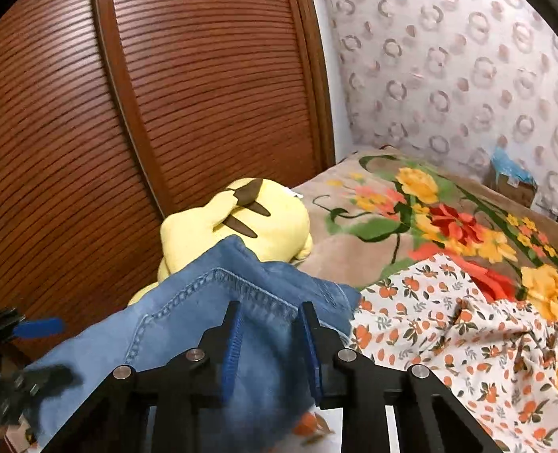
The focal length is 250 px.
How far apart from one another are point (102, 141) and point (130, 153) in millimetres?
92

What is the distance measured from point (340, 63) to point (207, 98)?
125.6cm

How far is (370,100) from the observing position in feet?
4.88

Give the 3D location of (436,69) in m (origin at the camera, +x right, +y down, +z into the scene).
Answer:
(0.941, -0.974, 1.082)

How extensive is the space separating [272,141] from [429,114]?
3.560 feet

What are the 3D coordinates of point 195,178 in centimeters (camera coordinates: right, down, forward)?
(-25.3, -15.0, 73.8)

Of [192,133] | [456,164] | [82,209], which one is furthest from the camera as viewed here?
[456,164]

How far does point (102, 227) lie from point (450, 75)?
1813mm

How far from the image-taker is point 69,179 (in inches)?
17.67

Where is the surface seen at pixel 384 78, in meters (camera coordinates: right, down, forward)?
(0.682, -0.979, 1.333)

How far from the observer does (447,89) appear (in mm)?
1105

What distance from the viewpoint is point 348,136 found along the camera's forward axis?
1737 mm

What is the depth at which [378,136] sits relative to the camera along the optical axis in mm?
1585

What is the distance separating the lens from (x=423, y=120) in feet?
4.33

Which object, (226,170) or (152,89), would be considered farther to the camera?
(226,170)

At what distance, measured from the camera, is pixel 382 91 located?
1393 millimetres

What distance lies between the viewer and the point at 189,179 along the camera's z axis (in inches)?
28.47

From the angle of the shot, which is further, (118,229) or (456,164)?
(456,164)

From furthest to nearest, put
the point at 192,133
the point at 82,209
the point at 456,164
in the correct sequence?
1. the point at 456,164
2. the point at 192,133
3. the point at 82,209

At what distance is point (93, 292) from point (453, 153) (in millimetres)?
1897

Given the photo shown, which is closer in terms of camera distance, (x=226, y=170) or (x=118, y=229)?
(x=118, y=229)

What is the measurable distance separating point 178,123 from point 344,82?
1.36 metres

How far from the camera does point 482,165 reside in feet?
3.84
